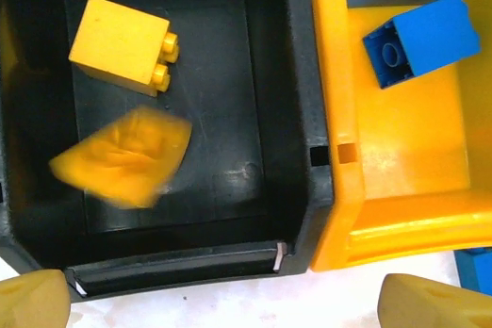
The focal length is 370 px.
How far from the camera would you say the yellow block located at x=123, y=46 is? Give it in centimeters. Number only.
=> 17.0
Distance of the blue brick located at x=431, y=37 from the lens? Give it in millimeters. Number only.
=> 181
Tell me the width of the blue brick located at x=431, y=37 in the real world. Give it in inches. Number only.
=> 1.2
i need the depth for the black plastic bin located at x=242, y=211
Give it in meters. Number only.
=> 0.205
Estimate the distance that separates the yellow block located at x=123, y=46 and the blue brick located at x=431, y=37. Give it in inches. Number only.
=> 5.9
